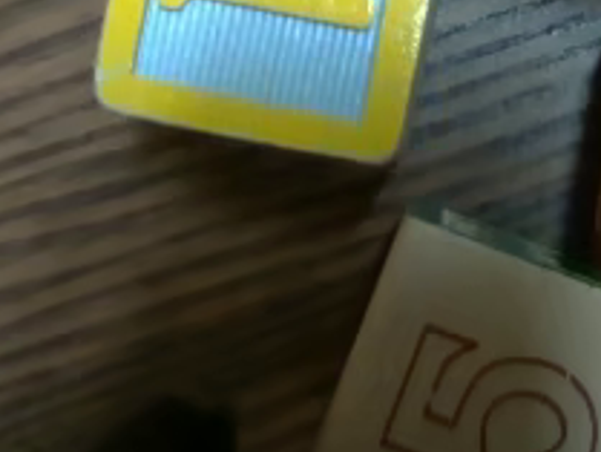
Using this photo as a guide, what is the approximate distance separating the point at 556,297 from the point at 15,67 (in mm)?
75

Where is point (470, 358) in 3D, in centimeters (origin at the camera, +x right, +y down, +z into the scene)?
(1.6, 1.2, 8.8)

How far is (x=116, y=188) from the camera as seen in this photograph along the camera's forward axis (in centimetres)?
12.3

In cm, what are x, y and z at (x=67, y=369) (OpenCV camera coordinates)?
(-2.8, 1.8, 12.6)

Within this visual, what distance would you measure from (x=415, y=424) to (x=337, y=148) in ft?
0.088

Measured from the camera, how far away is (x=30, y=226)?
0.412 ft

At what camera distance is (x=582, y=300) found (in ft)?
0.284

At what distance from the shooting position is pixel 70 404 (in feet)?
0.415

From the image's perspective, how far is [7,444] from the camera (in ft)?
0.421

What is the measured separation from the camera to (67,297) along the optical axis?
0.126m

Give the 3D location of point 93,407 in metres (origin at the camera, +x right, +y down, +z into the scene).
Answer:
(-0.025, 0.022, 0.126)

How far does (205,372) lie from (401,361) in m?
0.041

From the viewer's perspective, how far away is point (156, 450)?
82 millimetres

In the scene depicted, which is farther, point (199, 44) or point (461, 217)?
point (461, 217)

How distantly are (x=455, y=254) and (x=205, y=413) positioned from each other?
0.028 metres

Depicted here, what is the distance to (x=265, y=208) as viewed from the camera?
0.396 feet

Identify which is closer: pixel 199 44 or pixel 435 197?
pixel 199 44

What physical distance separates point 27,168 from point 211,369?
1.36 inches

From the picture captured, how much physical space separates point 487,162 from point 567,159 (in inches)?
0.40

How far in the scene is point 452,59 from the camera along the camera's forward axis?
116 millimetres
